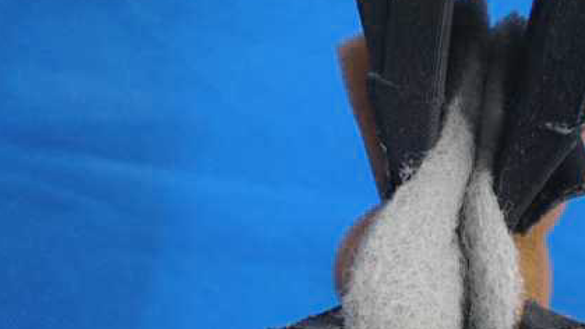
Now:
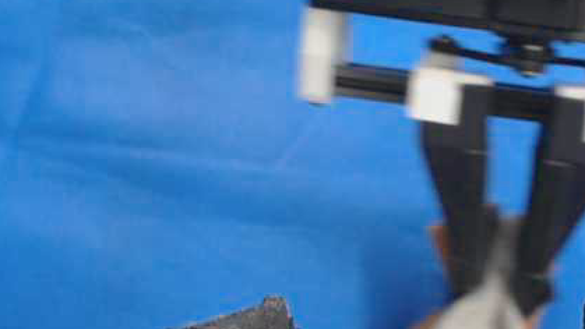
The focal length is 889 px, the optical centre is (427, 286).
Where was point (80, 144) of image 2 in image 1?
[51, 153]
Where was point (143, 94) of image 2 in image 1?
[126, 82]
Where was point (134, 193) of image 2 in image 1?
[119, 221]
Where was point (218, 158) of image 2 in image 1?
[219, 174]
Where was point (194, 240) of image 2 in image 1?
[191, 287]
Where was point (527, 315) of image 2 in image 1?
moved
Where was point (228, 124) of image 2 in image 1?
[231, 127]
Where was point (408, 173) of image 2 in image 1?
hidden
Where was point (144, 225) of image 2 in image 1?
[131, 265]
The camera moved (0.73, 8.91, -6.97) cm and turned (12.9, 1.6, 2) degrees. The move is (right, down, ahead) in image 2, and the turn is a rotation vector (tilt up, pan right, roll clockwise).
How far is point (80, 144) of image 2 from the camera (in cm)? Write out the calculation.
In image 1: (51, 153)
Lens distortion: small
With the camera's turn undone = (51, 153) rotated by (-12.9, -1.6, -2) degrees = (23, 368)
Disparity in y = 368 - 144 = 224 px
Pixels from centre = 368 - 286 = 82 px
Depth = (focal length * move down - pixels from centre * move ahead) / disparity = (889 * 8.91 - 82 * (-6.97)) / 224 = (7920.99 - (-571.54)) / 224 = 8492.53 / 224 = 37.9 cm
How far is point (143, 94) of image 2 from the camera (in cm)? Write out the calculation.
In image 1: (126, 82)
Lens distortion: small
With the camera's turn undone = (126, 82) rotated by (-12.9, -1.6, -2) degrees = (102, 295)
Disparity in y = 295 - 94 = 201 px
Pixels from centre = 295 - 286 = 9 px
Depth = (focal length * move down - pixels from centre * move ahead) / disparity = (889 * 8.91 - 9 * (-6.97)) / 201 = (7920.99 - (-62.73)) / 201 = 7983.72 / 201 = 39.7 cm
